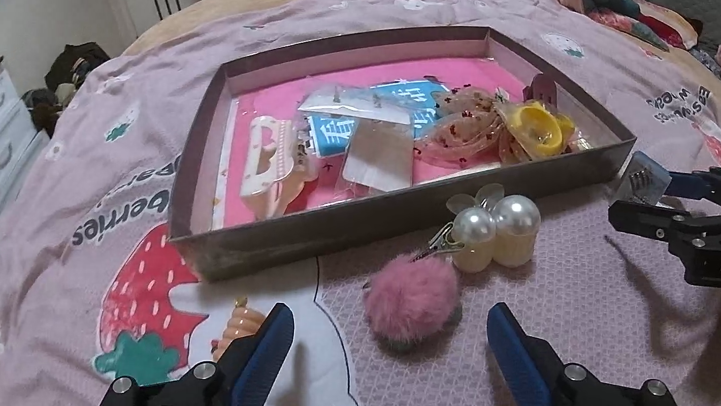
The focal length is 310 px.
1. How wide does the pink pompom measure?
about 36 mm
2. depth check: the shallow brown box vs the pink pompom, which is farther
the shallow brown box
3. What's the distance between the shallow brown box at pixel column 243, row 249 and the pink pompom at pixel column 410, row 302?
about 82 mm
